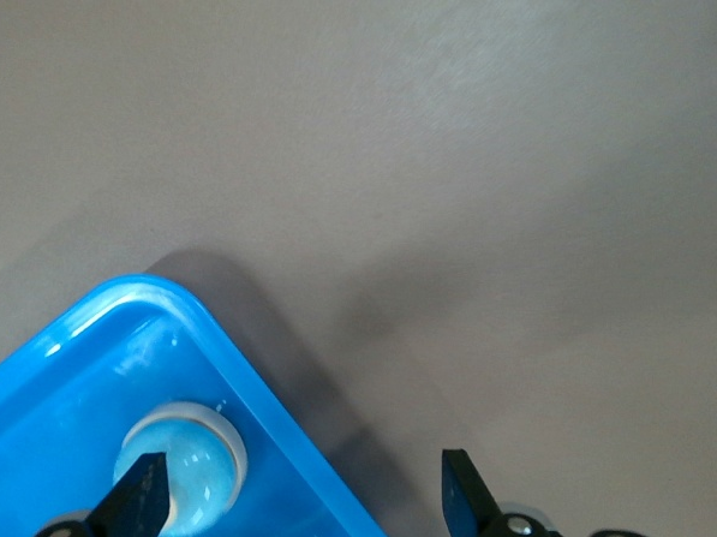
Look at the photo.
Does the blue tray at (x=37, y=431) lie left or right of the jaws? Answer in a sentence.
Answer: Compared with the jaws, the blue tray at (x=37, y=431) is off to the left.
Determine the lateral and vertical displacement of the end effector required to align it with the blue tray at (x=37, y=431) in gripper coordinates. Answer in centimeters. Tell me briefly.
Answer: It's 14.6cm to the left and 2.4cm down.
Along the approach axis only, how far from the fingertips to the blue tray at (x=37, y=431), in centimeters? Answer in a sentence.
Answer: The along-axis distance from the fingertips to the blue tray at (x=37, y=431) works out to 7.9cm.
